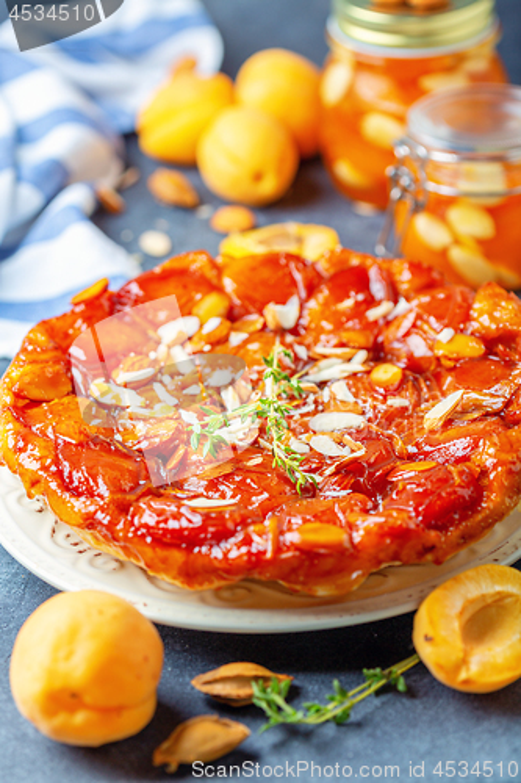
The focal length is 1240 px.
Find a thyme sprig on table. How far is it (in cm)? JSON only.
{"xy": [334, 700], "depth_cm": 38.1}
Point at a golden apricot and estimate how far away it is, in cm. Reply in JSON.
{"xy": [86, 669], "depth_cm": 35.9}
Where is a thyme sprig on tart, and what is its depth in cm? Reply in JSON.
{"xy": [263, 415], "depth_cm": 42.3}
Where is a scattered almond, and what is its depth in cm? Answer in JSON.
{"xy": [233, 683], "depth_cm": 38.6}
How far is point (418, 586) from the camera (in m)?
0.394
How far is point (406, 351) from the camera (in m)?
0.457
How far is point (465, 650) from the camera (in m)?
0.380
